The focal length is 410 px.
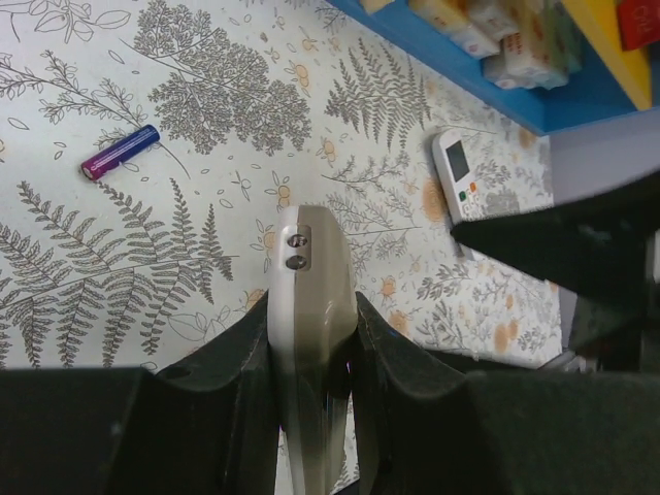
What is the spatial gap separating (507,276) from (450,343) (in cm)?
16.5

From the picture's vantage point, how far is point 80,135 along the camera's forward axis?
20.2 cm

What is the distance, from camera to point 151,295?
0.22m

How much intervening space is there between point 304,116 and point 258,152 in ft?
0.18

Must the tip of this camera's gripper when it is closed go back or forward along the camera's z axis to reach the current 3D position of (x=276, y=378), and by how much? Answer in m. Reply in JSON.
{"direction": "back", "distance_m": 0.049}

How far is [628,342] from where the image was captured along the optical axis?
0.604 feet

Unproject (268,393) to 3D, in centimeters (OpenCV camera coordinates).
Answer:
(-1.3, 3.4, 9.8)

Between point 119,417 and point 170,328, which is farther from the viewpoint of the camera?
point 170,328

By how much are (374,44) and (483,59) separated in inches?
7.31

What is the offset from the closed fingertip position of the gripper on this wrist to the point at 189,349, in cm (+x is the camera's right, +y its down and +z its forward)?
(-7.6, 3.9, 8.7)

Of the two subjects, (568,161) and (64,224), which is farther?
(568,161)

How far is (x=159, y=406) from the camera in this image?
4.2cm

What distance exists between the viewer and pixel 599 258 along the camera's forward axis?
0.20 meters

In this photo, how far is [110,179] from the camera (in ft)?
0.69

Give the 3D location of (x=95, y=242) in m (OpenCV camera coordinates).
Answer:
(-0.116, -0.004, 0.205)

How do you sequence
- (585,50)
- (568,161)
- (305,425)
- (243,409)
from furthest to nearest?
(568,161), (585,50), (305,425), (243,409)

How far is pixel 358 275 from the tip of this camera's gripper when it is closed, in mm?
190

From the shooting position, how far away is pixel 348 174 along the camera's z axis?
0.34 meters

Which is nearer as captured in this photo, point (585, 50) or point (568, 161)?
point (585, 50)

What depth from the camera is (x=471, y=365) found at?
0.17 m

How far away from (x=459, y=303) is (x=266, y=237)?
264 mm

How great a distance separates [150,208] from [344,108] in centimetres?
18.6

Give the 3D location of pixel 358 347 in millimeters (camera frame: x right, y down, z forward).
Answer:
(9, 24, 100)

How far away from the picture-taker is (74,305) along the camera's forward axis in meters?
0.20

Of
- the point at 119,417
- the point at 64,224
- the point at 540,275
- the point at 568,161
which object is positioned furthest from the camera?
the point at 568,161

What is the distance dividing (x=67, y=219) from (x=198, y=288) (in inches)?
3.06

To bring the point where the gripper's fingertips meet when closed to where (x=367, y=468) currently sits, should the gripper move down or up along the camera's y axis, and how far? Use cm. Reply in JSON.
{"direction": "down", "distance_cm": 2.8}
